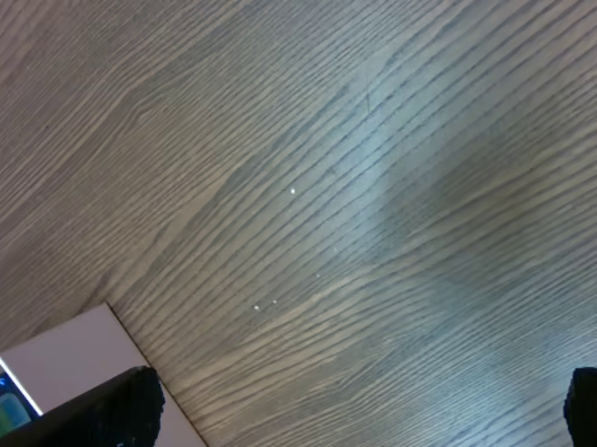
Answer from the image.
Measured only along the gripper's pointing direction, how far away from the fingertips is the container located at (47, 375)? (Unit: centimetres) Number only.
16.5
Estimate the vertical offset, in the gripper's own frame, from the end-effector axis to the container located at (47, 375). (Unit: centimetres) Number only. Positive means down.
15.1
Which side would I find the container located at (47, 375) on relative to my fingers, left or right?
left
